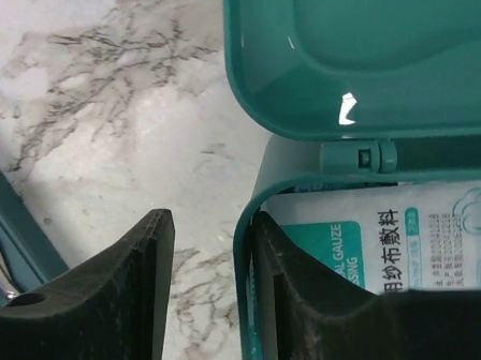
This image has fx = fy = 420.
quick check: the dressing packet at (x=432, y=235) left or right of the tool tip -> Right, no doubt.
please estimate depth for the dressing packet at (x=432, y=235)
Give it in inches. Round it. -> Approximately 6 inches.
